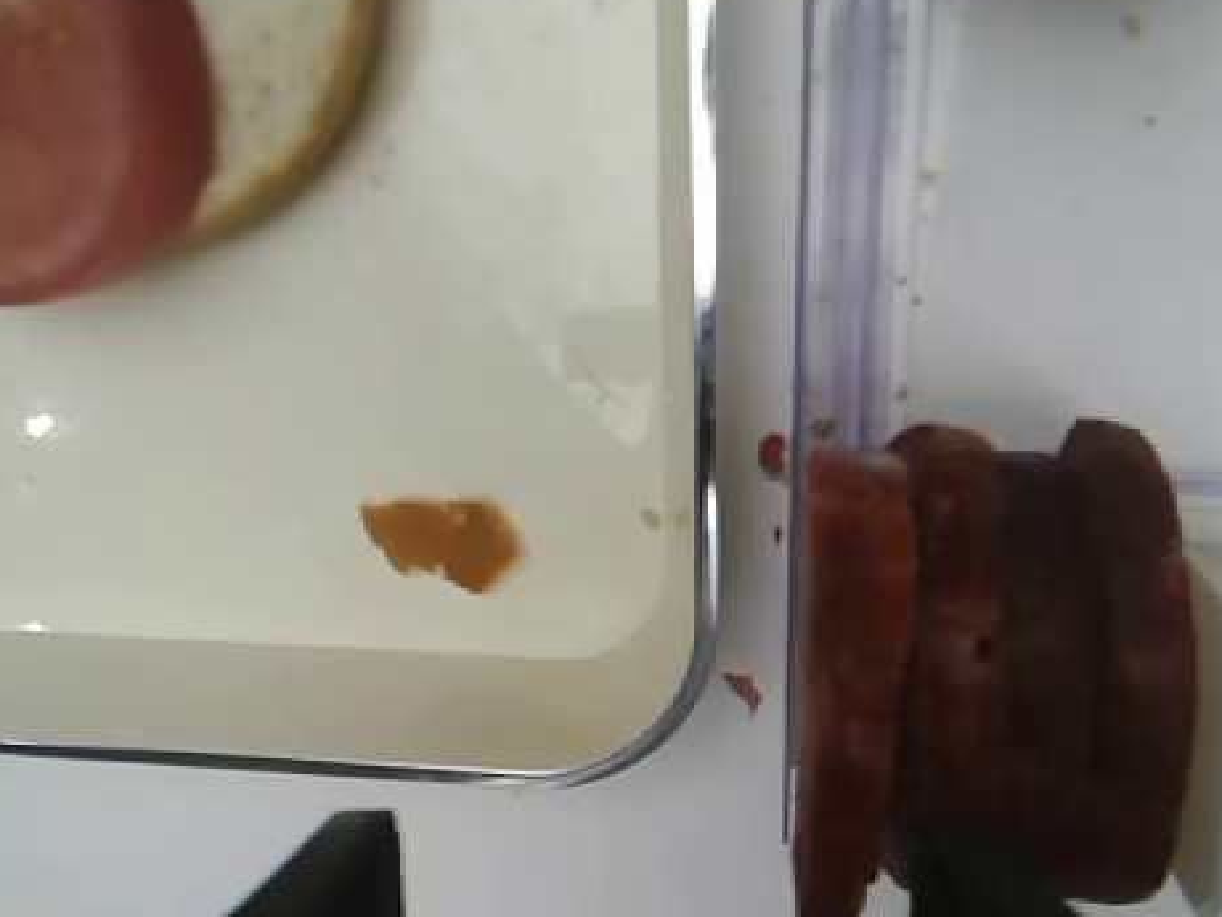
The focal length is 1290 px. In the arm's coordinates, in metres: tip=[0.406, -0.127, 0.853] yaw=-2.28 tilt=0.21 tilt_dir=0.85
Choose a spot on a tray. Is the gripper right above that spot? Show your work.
Tray: pixel (83, 534)
Where the gripper would land: (767, 516)
Error right in the picture ≈ -0.117 m
Error up in the picture ≈ -0.011 m
Picture right, in the arm's axes = (cos(yaw), sin(yaw)) = (cos(-2.28), sin(-2.28)) = (-0.651, -0.759)
Picture up, in the arm's axes = (-sin(yaw), cos(yaw)) = (0.759, -0.651)
Move = error right × picture right + error up × picture up = -0.117 × (-0.651, -0.759) + (-0.011) × (0.759, -0.651) = (0.068, 0.096) m
Target = tip + move = (0.406, -0.127) + (0.068, 0.096) = (0.474, -0.031) m
Length of the move = √(0.068² + 0.096²) = 0.118 m
Lined up (within 0.02 m)? 0.118 ≥ 0.02, so no
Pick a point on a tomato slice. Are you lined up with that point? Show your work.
Tomato slice: pixel (11, 115)
Where the gripper would land: (767, 516)
Error right in the picture ≈ -0.101 m
Error up in the picture ≈ 0.058 m
Picture right, in the arm's axes = (cos(yaw), sin(yaw)) = (cos(-2.28), sin(-2.28)) = (-0.651, -0.759)
Picture up, in the arm's axes = (-sin(yaw), cos(yaw)) = (0.759, -0.651)
Move = error right × picture right + error up × picture up = -0.101 × (-0.651, -0.759) + 0.058 × (0.759, -0.651) = (0.110, 0.039) m
Target = tip + move = (0.406, -0.127) + (0.110, 0.039) = (0.516, -0.088) m
Length of the move = √(0.110² + 0.039²) = 0.117 m
Lined up (within 0.02 m)? 0.117 ≥ 0.02, so no
